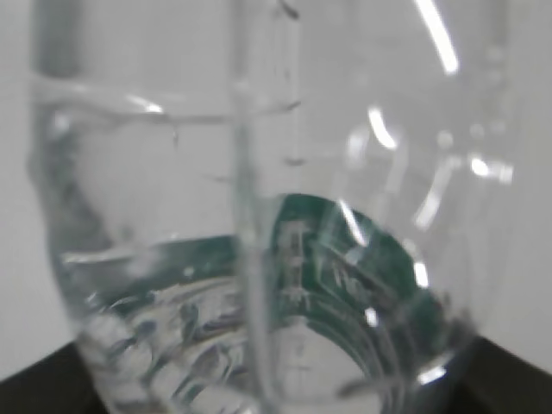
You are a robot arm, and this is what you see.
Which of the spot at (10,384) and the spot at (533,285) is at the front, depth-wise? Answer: spot at (10,384)
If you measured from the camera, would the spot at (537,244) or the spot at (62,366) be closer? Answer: spot at (62,366)
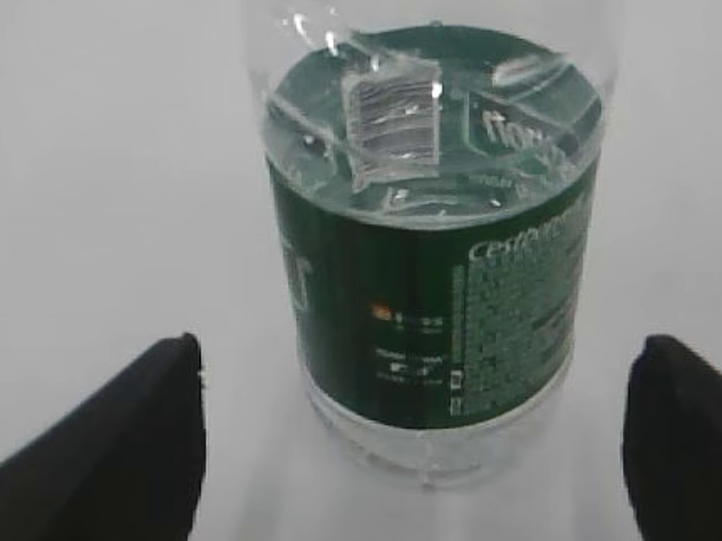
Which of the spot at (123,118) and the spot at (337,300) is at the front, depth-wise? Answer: spot at (337,300)
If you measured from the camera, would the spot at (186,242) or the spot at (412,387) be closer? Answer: spot at (412,387)
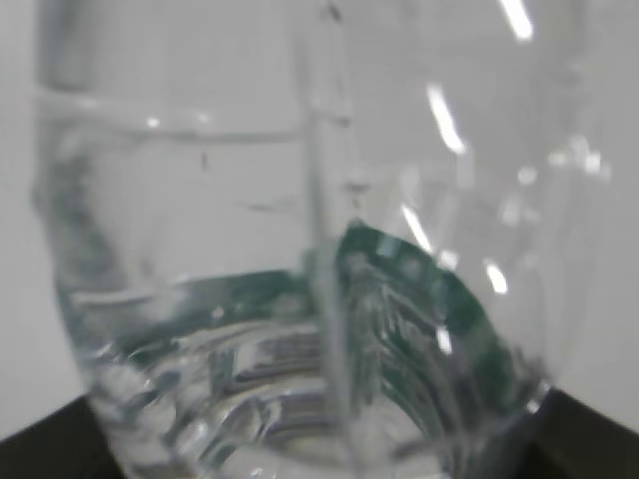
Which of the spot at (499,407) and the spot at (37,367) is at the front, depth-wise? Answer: spot at (499,407)
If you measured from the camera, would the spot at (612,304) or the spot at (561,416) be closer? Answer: spot at (561,416)
